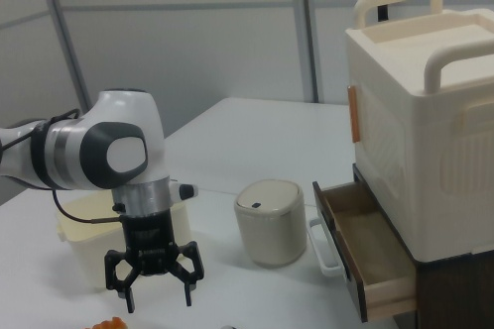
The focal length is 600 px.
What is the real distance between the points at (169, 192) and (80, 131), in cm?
17.6
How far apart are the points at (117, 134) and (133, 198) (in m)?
0.115
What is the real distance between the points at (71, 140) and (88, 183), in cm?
5.9
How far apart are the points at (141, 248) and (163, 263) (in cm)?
4.6
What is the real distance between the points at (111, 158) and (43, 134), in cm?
10.3
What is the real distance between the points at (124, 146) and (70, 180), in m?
0.084
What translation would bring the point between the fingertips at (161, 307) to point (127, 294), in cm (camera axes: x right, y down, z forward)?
-4.8, -2.3, -2.4
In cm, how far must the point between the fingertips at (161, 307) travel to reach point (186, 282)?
6.6
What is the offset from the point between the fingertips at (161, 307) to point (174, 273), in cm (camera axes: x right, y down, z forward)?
2.8, -5.9, -3.4
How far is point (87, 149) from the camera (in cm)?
76.9
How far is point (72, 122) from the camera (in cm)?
80.3
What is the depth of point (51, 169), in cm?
79.7
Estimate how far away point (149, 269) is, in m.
0.947
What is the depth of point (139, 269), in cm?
93.9
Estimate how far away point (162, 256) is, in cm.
94.3
